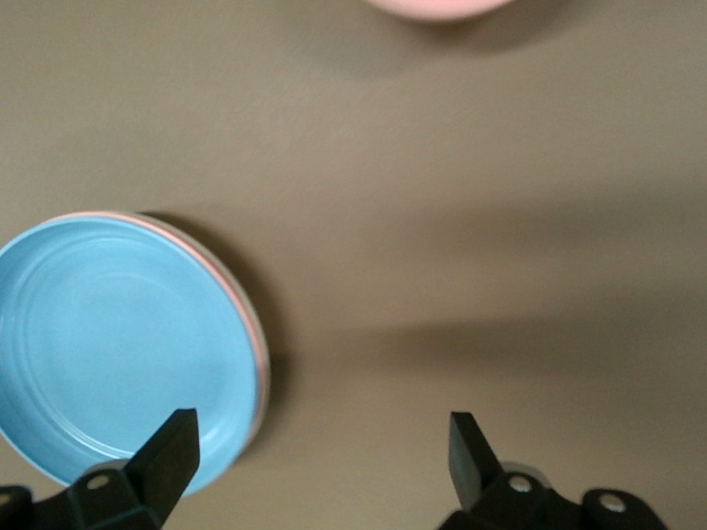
how far is the blue plate at <128, 328> in front of gripper along the direction its pointing
A rough figure will do. Write numbers in words.
Five inches

Tell me the sideways offset of the blue plate at <128, 328> relative to the end effector. A rough figure will do. Write numbers in words.
Six inches left

